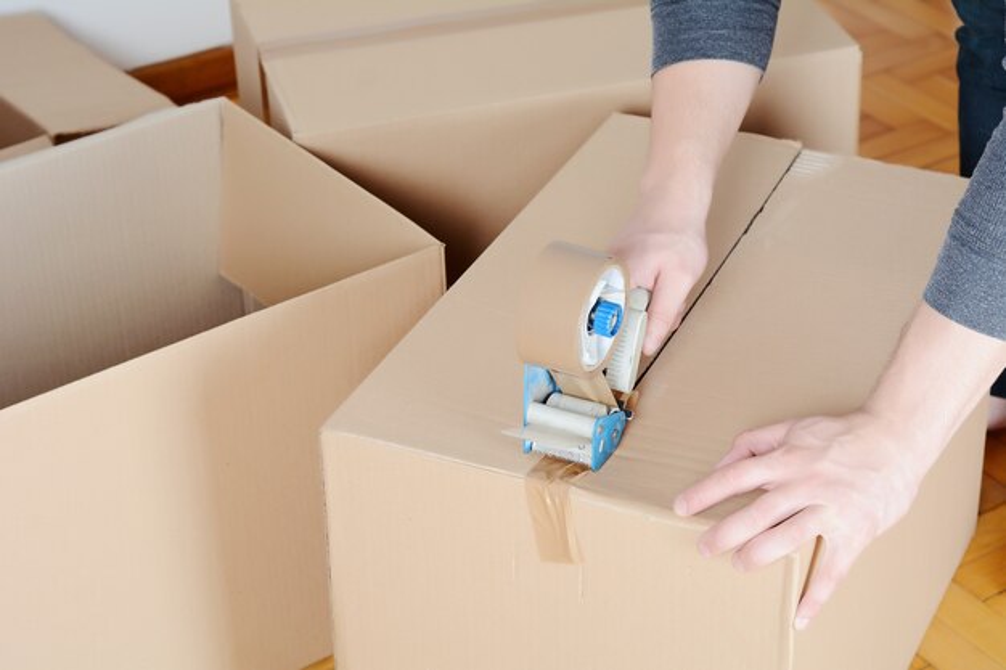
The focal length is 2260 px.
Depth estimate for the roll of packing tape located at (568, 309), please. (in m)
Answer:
1.81
